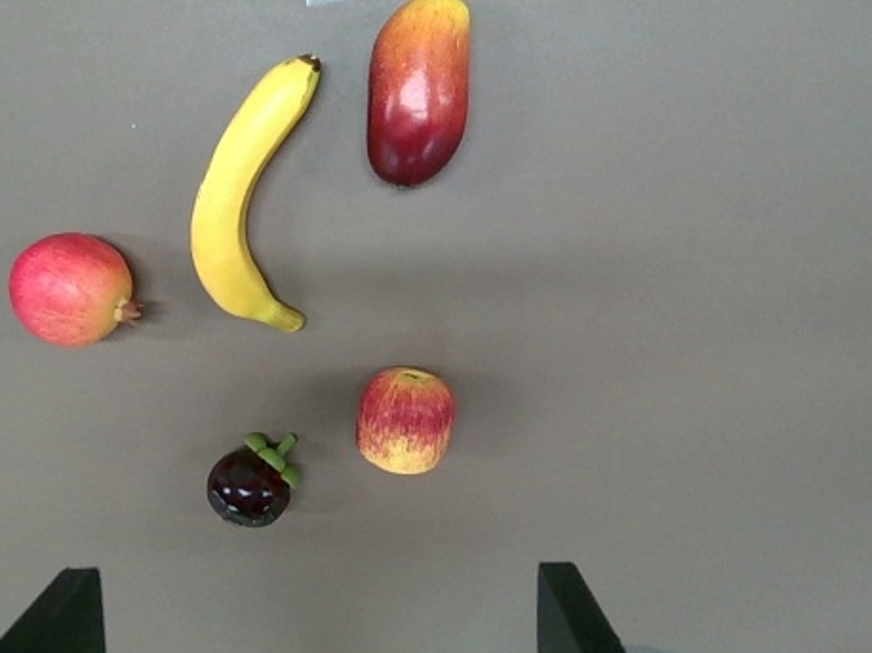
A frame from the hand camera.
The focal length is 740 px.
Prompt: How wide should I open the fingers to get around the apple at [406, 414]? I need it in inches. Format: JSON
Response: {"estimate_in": 2.5}

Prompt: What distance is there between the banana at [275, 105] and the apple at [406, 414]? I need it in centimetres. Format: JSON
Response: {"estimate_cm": 22.0}

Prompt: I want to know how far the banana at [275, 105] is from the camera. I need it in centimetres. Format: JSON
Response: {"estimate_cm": 47.4}

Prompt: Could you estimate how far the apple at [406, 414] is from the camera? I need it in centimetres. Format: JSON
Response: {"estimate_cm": 49.7}

